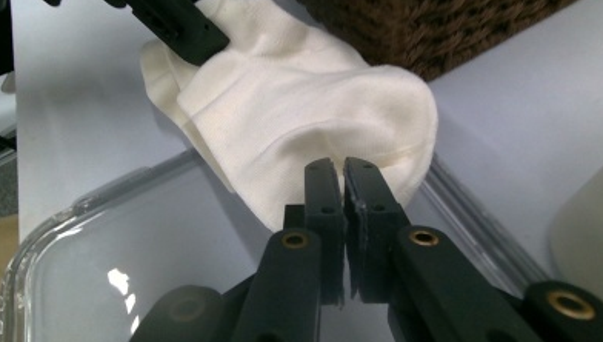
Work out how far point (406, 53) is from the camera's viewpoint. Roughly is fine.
The depth is 16 cm.
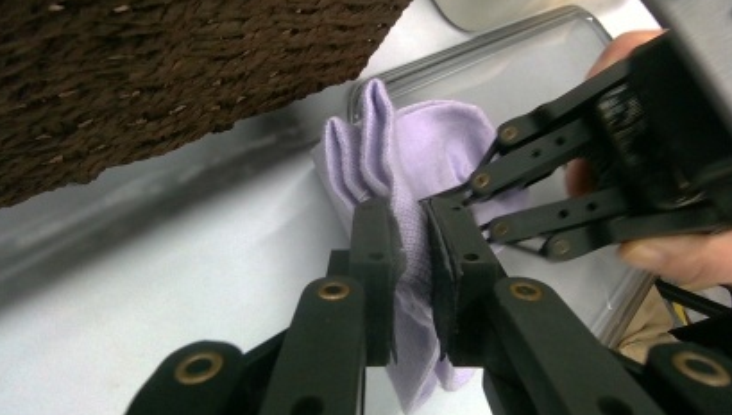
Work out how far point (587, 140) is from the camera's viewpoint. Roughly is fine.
The depth is 15 cm.
